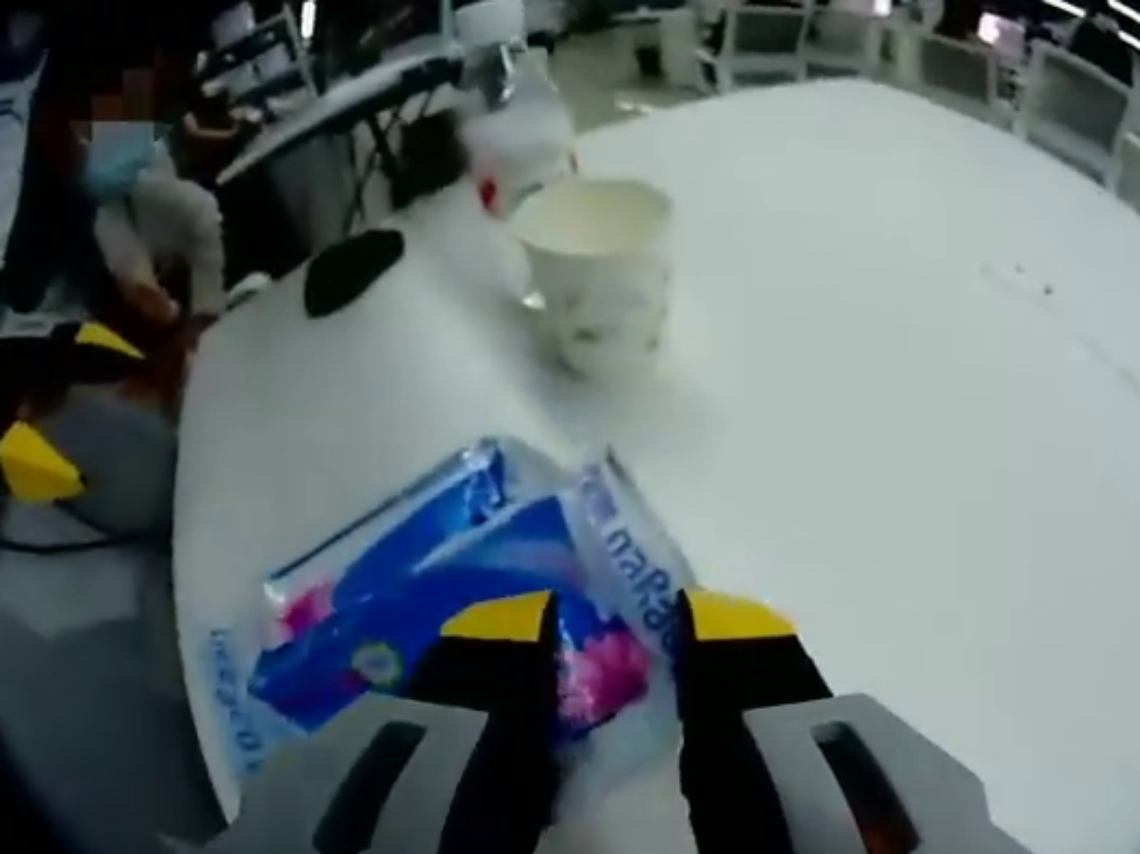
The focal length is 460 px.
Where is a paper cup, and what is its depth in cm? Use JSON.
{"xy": [591, 235], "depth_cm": 17.1}
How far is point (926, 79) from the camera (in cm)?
141.4
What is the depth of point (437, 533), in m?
0.15
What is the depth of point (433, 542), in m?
0.15
